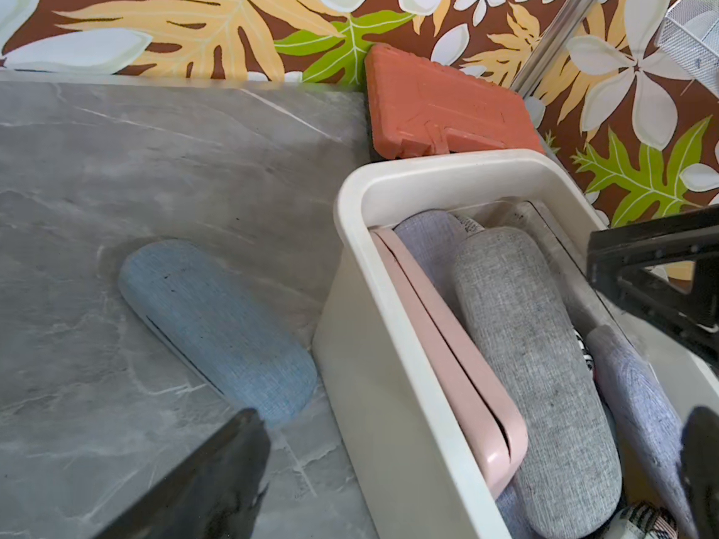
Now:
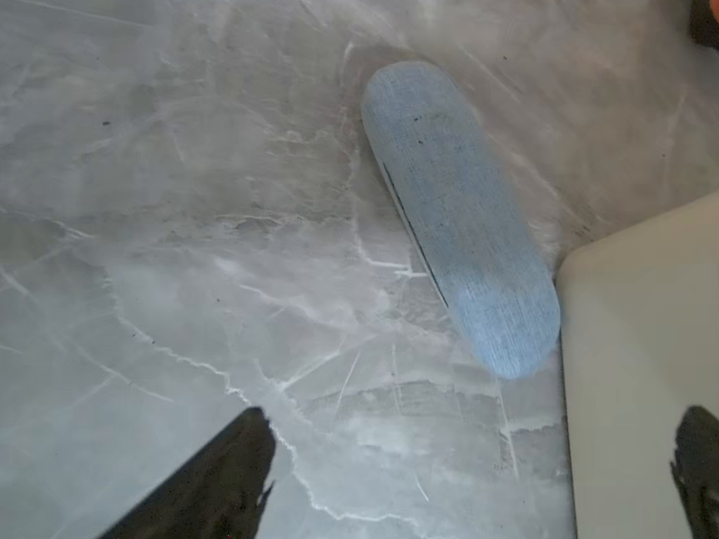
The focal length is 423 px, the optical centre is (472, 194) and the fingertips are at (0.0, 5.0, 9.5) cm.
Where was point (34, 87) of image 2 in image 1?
out of view
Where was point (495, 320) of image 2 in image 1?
[259, 384]
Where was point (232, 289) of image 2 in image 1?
[20, 462]
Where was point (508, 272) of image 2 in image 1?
[263, 350]
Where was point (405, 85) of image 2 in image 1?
[152, 258]
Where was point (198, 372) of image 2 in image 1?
out of view
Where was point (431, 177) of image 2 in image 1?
[186, 310]
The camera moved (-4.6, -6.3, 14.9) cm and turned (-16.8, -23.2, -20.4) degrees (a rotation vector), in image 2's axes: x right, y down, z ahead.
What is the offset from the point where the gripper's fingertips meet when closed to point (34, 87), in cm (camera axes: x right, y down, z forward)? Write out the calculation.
Match in image 1: out of view, so can't triangulate
Estimated depth: about 18.9 cm
Right of the camera: about -19.6 cm
Down from the camera: about -4.5 cm
From the fingertips = (right, down, depth) - fingertips = (-19.6, -4.5, 18.9) - (0.0, 5.0, 9.5) = (-19.6, -9.5, 9.4) cm
Would closing now pinch that exact spot? no
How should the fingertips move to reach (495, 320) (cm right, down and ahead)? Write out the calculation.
Match in image 1: (259, 384)
Lens distortion: small
Without the rotation = (259, 384) rotated by (16.8, 23.2, 20.4) degrees = (427, 194)
Parallax in y = 194 - 320 = -126 px
Pixels from centre = 194 - 194 = 0 px
Depth = (focal length * move down - pixels from centre * move ahead) / parallax = (423 * (-6.3) - 0 * 14.9) / (-126) = (-2664.9 - 0) / (-126) = -2664.9 / (-126) = 21.2 cm
Right of the camera: about 1.2 cm
Down from the camera: about 5.9 cm
From the fingertips = (right, down, depth) - fingertips = (1.2, 5.9, 21.2) - (0.0, 5.0, 9.5) = (1.2, 0.9, 11.7) cm
Would closing now pinch that exact spot? no
